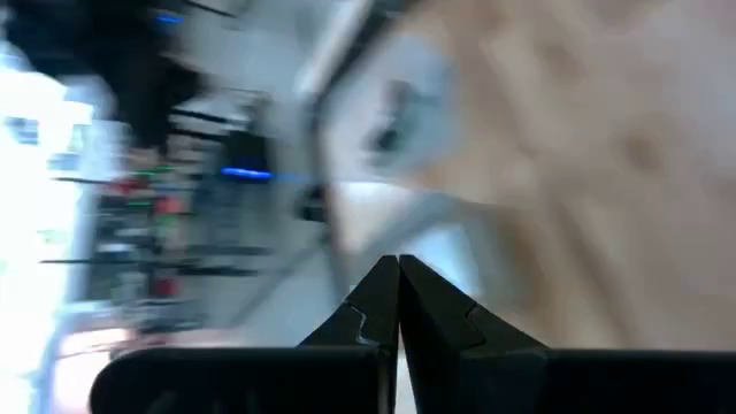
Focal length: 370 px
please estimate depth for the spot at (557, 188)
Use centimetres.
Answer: Approximately 33 cm.
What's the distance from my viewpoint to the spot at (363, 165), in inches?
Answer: 24 in or so.
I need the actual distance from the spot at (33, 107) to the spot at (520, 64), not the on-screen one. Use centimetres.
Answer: Somewhere around 319 cm.
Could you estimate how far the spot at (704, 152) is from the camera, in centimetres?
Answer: Roughly 25 cm from the viewpoint.
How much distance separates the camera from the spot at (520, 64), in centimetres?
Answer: The spot at (520, 64) sits about 38 cm away.
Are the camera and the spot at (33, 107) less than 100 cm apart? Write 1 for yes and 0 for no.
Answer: 0
